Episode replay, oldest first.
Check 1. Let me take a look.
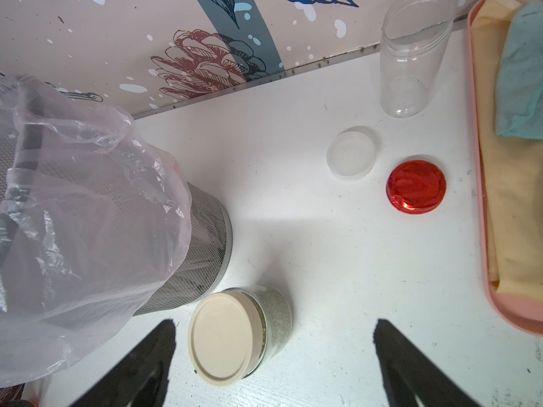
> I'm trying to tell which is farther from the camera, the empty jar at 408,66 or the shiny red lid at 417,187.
That's the shiny red lid.
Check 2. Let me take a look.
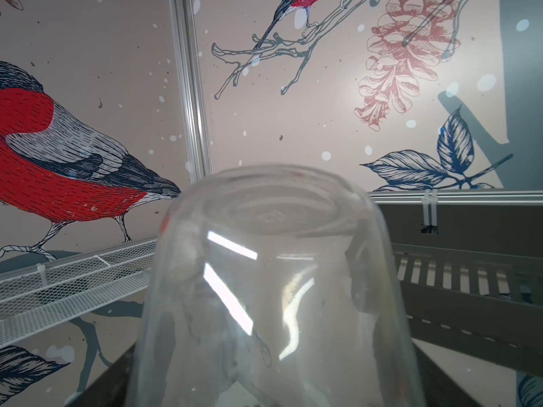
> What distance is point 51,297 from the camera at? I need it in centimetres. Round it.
35 cm from the camera.
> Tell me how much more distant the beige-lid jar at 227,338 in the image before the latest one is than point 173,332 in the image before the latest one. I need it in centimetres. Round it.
Depth difference is 13 cm.
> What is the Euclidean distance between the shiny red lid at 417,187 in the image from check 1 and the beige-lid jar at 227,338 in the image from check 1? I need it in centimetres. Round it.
That's roughly 27 cm.
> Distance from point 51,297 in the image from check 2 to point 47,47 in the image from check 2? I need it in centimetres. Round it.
It comes to 37 cm.
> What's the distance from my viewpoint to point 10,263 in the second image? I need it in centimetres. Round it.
Around 34 cm.
